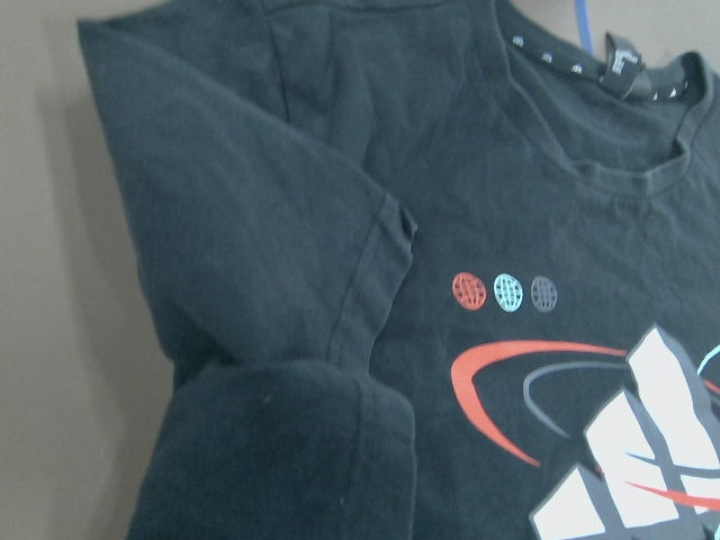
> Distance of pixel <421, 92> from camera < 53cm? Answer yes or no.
Yes
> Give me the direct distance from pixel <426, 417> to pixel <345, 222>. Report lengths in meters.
0.089m
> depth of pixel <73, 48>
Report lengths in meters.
0.197m
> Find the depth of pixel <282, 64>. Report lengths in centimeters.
22.7cm
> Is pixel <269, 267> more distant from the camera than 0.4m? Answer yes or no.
No
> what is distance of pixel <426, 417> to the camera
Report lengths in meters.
0.219m
